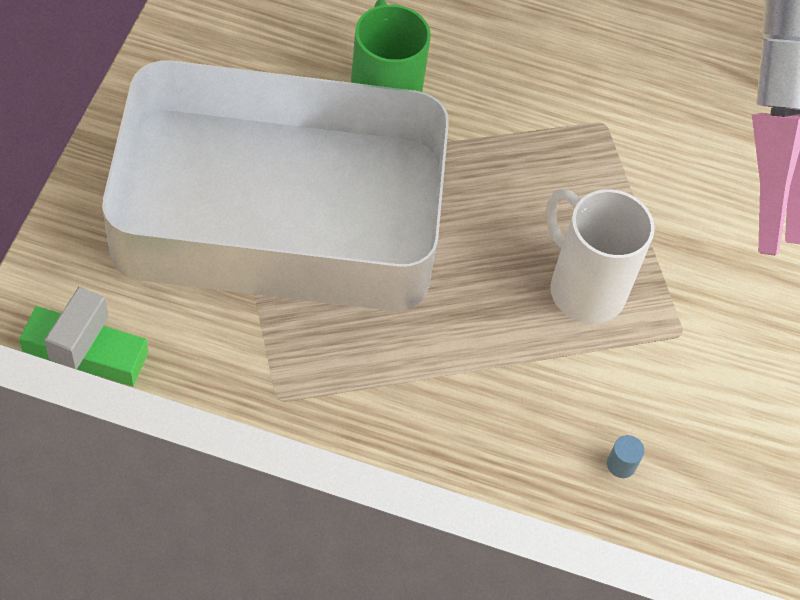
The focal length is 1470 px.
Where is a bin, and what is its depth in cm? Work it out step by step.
Pixel: (277, 185)
Endpoints: (111, 165), (440, 204)
Size in the image = √((440 − 111)² + (204 − 165)²) = 331 px
Real size ≈ 31.0 cm
Depth = focal length × real size ÷ size in the image = 1470 × 31.0 ÷ 331 = 137.7 cm
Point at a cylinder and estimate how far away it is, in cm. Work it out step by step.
Pixel: (625, 456)
Endpoints: (616, 475), (635, 437)
Size in the image = √((635 − 616)² + (475 − 437)²) = 42 px
Real size ≈ 3.7 cm
Depth = focal length × real size ÷ size in the image = 1470 × 3.7 ÷ 42 = 129.5 cm
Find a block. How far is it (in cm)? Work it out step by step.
Pixel: (76, 328)
Endpoints: (59, 317), (94, 339)
Size in the image = √((94 − 59)² + (339 − 317)²) = 41 px
Real size ≈ 3.7 cm
Depth = focal length × real size ÷ size in the image = 1470 × 3.7 ÷ 41 = 132.7 cm
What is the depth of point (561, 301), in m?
1.368
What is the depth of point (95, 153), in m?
1.427
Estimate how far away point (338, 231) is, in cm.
139.9
